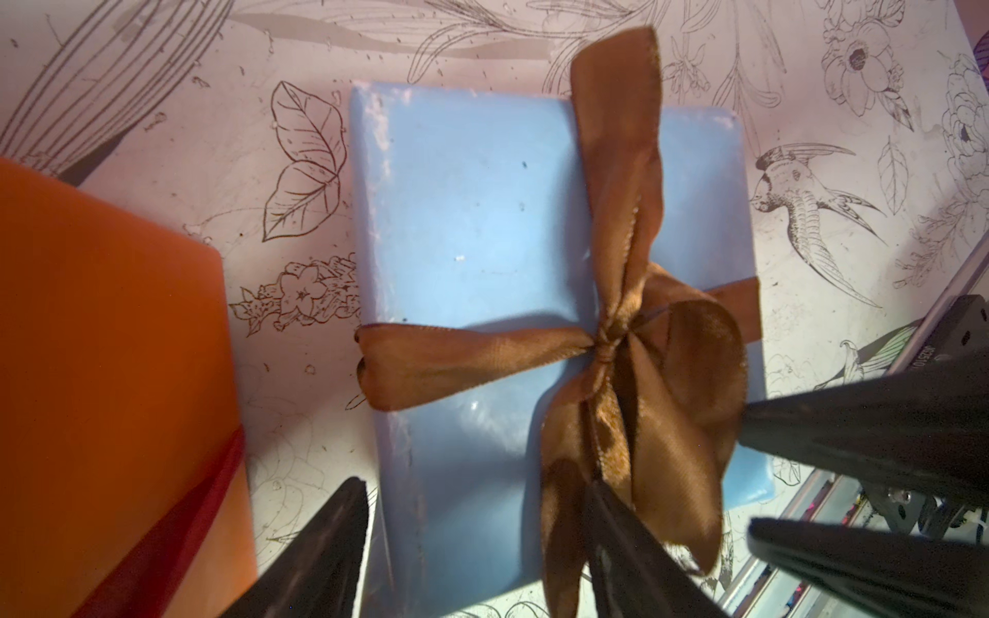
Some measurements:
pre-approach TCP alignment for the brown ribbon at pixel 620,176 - Right by 0.04 m, up by 0.07 m.
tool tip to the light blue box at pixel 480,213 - 0.07 m.
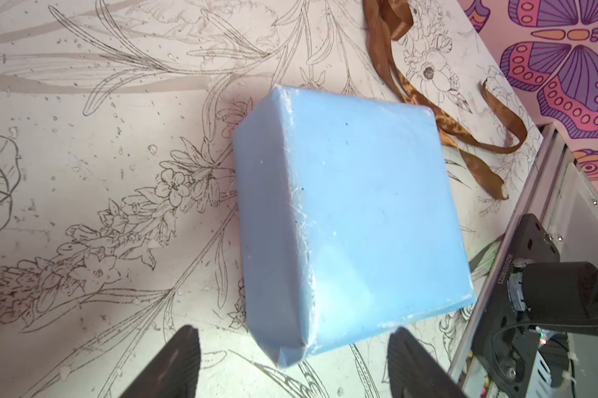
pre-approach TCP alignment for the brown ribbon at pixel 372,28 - Right by 0.08 m, up by 0.07 m.
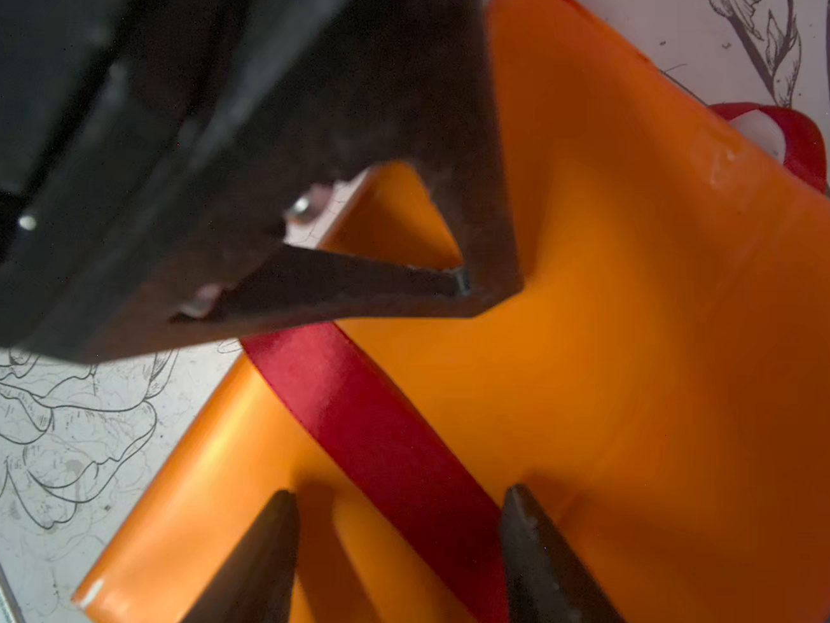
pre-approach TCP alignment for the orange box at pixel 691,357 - Right by 0.06 m, up by 0.03 m.
